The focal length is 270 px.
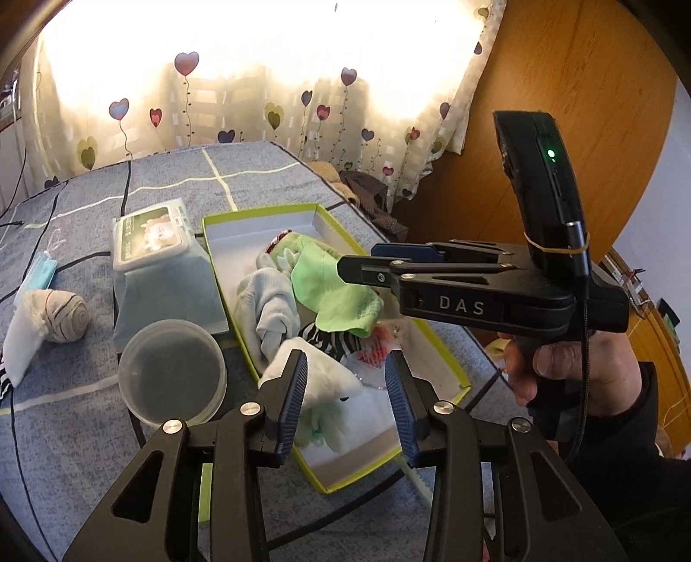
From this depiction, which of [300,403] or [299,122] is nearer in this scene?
[300,403]

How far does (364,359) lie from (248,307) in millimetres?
94

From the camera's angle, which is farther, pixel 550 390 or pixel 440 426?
pixel 550 390

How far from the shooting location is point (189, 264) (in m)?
0.170

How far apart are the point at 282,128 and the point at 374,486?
74.5 centimetres

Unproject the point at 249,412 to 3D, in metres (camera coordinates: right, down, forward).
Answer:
(-0.030, 0.039, 0.074)

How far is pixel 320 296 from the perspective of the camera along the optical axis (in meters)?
0.222

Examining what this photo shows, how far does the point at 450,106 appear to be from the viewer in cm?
68.0

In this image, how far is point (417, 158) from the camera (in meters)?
0.844

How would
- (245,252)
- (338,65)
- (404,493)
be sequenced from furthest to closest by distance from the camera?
(338,65), (245,252), (404,493)

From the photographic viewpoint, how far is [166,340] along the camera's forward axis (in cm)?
13.5

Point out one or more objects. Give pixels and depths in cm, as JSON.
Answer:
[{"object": "striped sock", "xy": [328, 342], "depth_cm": 19.4}, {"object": "lime-green box", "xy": [220, 260], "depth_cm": 26.4}, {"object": "pale blue sock", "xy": [272, 307], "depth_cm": 18.2}, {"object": "white sock", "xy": [320, 381], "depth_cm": 15.2}]

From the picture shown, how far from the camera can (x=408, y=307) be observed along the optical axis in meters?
0.117

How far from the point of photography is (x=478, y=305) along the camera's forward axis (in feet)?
0.324

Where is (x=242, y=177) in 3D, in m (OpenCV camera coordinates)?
(-0.171, -0.192, 0.400)

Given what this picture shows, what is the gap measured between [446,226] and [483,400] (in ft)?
2.817

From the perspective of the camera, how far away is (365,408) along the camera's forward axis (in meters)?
0.196

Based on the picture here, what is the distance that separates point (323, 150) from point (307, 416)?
32.06 inches
